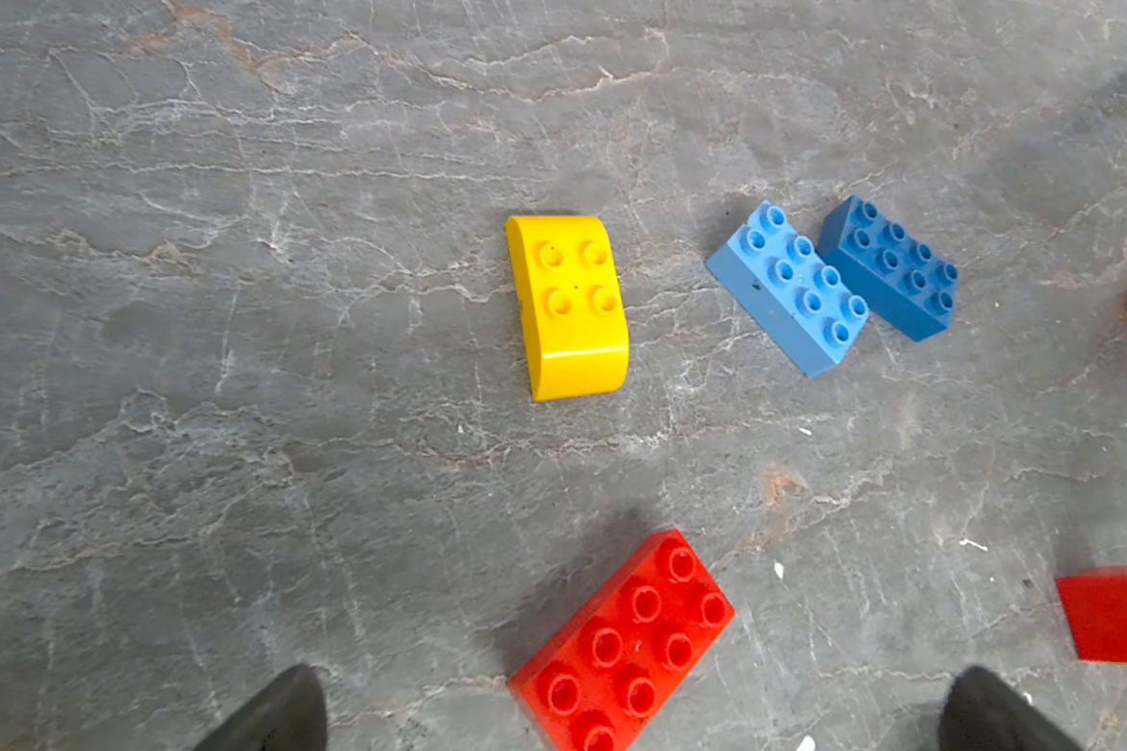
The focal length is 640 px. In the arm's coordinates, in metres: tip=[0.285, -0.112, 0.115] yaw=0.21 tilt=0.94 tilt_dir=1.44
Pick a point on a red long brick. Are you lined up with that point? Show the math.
Red long brick: pixel (621, 659)
Going straight down, the gripper lands at: (484, 651)
Offset right in the picture: about 0.035 m
Offset up in the picture: about -0.001 m
Picture right, in the arm's axes = (cos(yaw), sin(yaw)) = (cos(0.21), sin(0.21)) = (0.978, 0.208)
Picture up, in the arm's axes = (-sin(yaw), cos(yaw)) = (-0.208, 0.978)
Move = offset right * picture right + offset up * picture up = 0.035 * (0.978, 0.208) + (-0.001) * (-0.208, 0.978) = (0.034, 0.006) m
New position = tip + move = (0.285, -0.112) + (0.034, 0.006) = (0.319, -0.106) m
Length of the move = sqrt(0.034^2 + 0.006^2) = 0.035 m
Lined up (within 0.02 m)? 0.035 >= 0.02, so no
